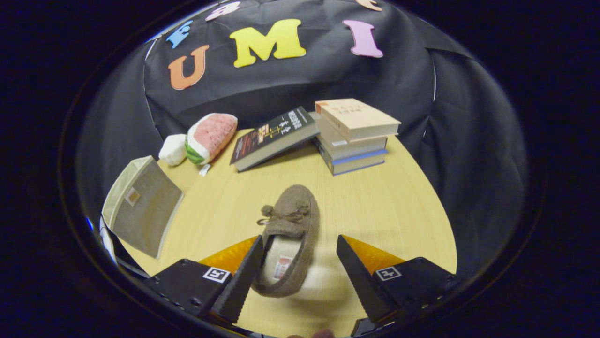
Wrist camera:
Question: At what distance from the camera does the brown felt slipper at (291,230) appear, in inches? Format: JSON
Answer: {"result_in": 7.6}

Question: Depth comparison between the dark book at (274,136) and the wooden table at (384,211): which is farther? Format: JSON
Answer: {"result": "dark book"}

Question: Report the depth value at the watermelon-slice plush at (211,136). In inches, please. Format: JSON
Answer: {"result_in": 17.2}

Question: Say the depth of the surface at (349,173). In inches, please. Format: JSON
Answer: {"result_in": 14.7}

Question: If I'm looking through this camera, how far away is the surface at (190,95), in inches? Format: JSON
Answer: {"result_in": 21.8}

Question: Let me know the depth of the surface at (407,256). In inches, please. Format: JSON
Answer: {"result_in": 6.7}

